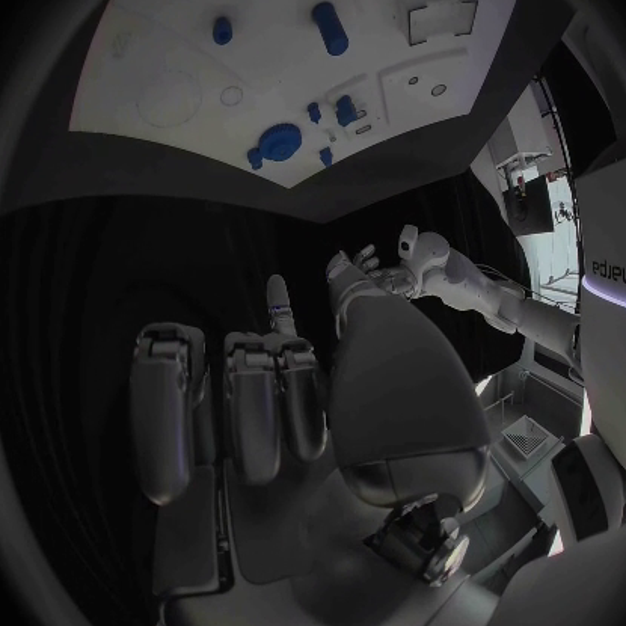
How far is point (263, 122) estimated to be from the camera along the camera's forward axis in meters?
0.205

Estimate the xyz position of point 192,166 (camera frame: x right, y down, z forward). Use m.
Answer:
(-0.174, -0.165, 0.230)

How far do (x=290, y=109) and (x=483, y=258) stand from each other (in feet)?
5.341

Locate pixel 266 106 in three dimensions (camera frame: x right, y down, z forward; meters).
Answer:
(-0.056, -0.187, 0.181)

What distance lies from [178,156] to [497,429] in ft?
11.973

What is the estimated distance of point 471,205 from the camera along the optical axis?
1.148 m

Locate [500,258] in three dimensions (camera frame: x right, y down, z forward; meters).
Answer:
(1.431, -0.342, 1.119)

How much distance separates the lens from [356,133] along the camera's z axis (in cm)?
26.8

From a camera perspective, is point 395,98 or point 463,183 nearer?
point 395,98

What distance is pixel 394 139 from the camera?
1.035 ft

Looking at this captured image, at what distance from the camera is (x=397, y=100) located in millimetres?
200

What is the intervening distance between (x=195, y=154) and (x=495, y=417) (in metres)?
3.590

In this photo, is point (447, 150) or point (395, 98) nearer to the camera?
point (395, 98)

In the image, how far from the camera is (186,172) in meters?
0.235

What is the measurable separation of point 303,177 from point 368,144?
0.473ft

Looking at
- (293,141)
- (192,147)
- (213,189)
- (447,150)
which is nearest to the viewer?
(192,147)

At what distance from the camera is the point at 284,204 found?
524 millimetres

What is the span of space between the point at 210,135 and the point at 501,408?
11.929ft

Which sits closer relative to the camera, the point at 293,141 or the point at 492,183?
the point at 293,141

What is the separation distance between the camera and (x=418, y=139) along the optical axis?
32.1 centimetres

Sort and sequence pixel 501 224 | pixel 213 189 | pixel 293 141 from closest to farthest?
1. pixel 293 141
2. pixel 213 189
3. pixel 501 224

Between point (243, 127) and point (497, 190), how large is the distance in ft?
6.349

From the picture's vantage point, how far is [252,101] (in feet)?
0.550
